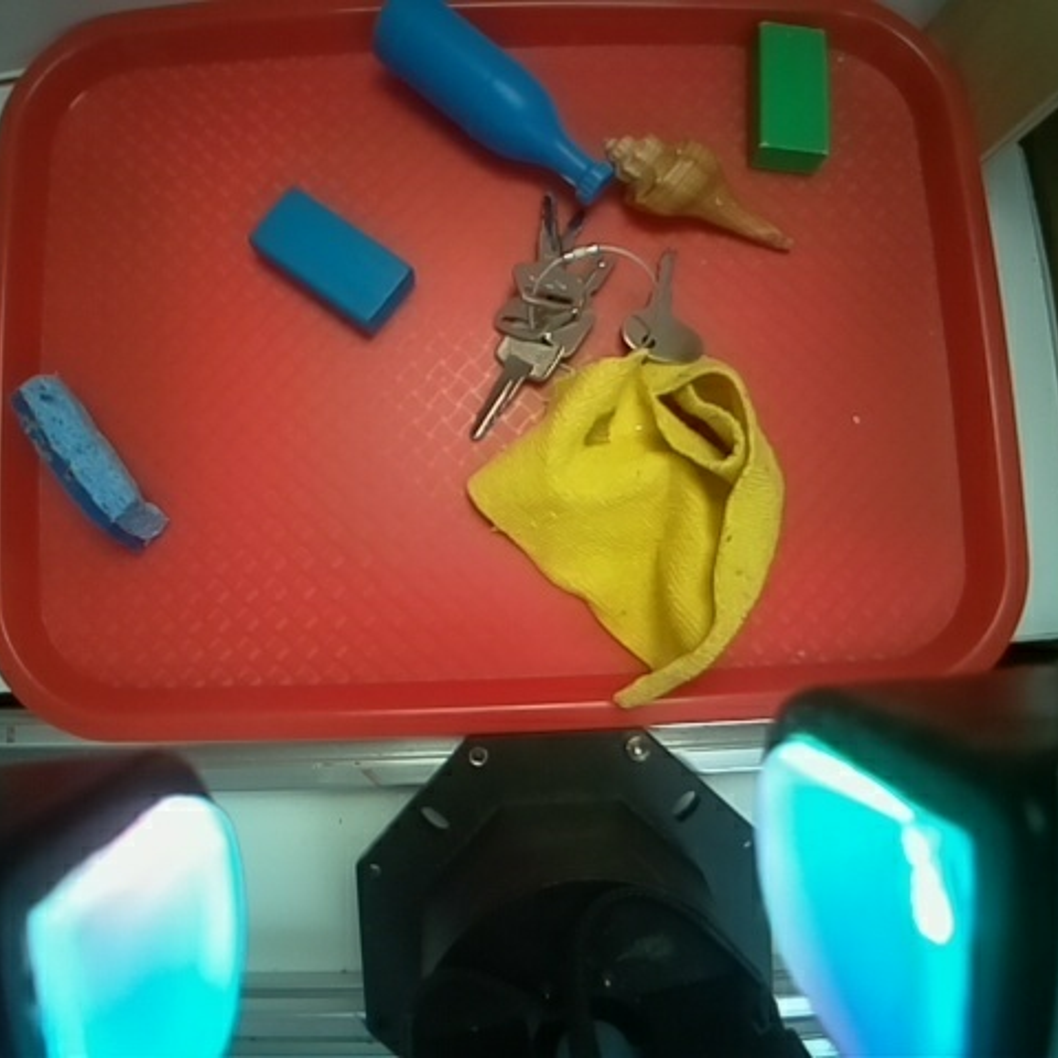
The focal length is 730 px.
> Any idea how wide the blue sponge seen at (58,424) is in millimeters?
22 millimetres
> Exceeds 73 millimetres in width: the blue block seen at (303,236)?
No
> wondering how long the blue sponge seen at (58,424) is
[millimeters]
75 millimetres
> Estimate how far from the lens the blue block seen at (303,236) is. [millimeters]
282 millimetres
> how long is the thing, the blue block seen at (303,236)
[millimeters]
64 millimetres
